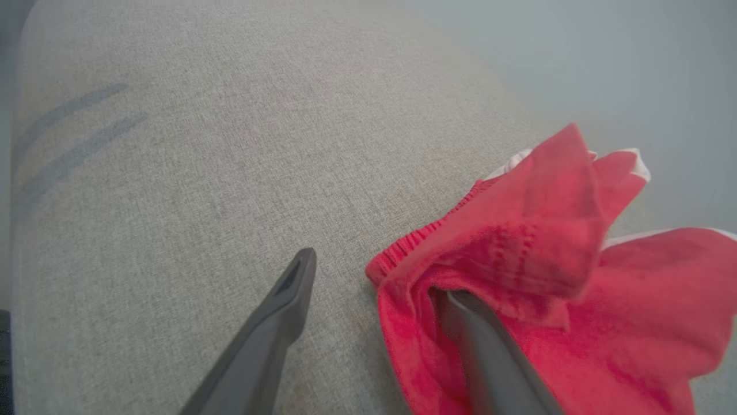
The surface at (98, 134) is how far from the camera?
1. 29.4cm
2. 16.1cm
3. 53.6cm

2.

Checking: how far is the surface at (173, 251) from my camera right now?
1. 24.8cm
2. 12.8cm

2.

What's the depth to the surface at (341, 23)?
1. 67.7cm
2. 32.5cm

2.

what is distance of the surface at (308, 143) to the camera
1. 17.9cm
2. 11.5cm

1.

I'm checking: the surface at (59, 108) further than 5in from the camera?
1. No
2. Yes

2.

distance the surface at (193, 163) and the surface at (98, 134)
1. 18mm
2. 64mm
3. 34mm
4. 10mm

2.

